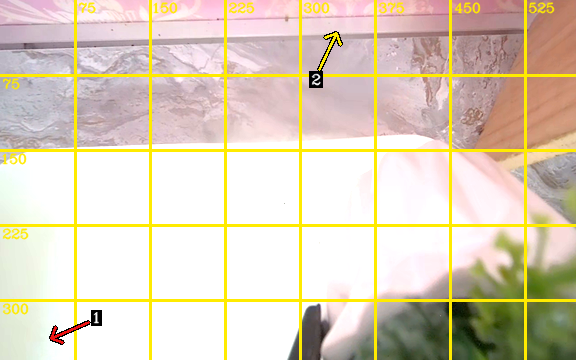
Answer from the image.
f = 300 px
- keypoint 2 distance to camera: 32 centimeters
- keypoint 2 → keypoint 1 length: 37 centimeters
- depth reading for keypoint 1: 30 centimeters
